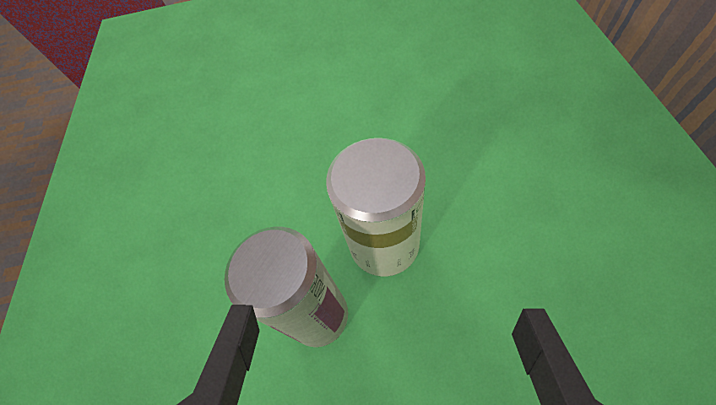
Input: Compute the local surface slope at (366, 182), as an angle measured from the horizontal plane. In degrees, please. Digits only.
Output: 0
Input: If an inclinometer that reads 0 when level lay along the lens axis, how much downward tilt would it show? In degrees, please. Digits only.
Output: 60
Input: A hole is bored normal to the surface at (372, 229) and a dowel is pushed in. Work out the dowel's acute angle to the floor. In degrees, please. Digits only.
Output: 0
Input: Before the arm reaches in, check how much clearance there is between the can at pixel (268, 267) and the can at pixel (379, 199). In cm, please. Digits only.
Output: 2.9
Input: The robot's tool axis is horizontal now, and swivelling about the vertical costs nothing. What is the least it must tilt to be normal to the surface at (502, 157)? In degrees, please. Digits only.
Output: 90
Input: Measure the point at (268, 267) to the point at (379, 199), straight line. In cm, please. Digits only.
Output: 7.8
